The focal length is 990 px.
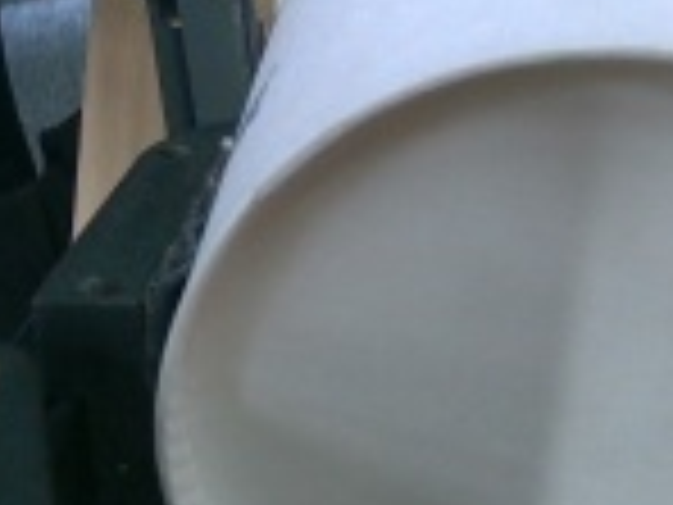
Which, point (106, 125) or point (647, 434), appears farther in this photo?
point (106, 125)

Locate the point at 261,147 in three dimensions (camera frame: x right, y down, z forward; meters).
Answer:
(-0.005, -0.008, 0.071)

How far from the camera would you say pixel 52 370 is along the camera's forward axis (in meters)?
0.08

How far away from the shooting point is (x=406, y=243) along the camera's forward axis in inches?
2.67

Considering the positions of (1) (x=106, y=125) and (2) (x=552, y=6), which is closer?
(2) (x=552, y=6)

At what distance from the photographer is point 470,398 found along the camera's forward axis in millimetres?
72

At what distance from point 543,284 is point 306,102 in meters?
0.02

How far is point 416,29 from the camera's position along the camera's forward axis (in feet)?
0.22

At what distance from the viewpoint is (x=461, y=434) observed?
7.3cm

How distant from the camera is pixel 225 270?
0.07 meters

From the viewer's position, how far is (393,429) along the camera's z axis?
0.07 meters

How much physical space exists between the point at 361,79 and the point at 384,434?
0.03 m

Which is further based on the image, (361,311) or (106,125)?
(106,125)

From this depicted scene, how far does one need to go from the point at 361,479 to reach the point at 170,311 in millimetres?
20

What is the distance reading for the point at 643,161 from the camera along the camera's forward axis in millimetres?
64

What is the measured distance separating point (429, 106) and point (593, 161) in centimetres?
1.2

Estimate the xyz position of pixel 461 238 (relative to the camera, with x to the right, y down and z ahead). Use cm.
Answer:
(0.9, -0.1, 6.7)

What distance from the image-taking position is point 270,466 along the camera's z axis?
75 mm

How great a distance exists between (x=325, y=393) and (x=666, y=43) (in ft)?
0.11

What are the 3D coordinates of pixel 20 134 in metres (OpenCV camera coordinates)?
(-0.173, -0.067, 0.560)

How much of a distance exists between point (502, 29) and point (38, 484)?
4.1 centimetres
